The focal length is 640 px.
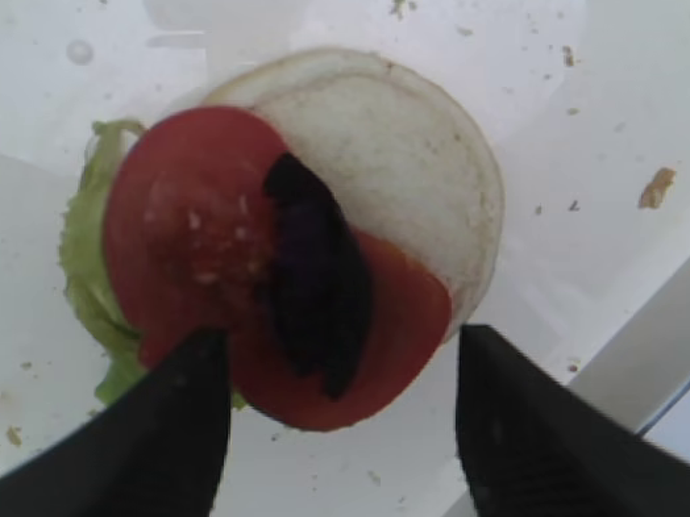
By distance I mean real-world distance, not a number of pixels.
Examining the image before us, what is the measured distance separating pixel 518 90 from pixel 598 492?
0.13 metres

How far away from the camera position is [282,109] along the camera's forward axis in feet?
0.50

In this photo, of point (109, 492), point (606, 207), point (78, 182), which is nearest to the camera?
point (109, 492)

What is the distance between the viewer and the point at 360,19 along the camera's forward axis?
15.8 cm

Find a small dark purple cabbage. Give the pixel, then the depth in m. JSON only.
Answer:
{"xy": [319, 279], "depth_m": 0.138}

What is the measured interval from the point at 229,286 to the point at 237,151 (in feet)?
0.10

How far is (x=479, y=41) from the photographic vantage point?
16.5cm

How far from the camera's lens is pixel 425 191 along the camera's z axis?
0.16m

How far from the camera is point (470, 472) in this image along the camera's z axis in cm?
11.3

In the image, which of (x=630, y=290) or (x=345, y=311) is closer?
(x=345, y=311)

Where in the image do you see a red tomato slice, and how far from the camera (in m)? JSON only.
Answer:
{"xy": [188, 241], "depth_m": 0.143}

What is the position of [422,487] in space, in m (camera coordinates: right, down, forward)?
(0.025, 0.075, 0.217)

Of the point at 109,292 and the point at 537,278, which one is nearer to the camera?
the point at 109,292

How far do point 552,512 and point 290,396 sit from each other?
82mm

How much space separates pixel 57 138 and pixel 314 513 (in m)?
0.14

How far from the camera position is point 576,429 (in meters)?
0.08

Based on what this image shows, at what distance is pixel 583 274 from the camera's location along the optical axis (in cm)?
19.6

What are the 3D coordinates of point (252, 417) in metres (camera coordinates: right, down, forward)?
(-0.028, 0.048, 0.197)

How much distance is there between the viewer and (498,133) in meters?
0.17
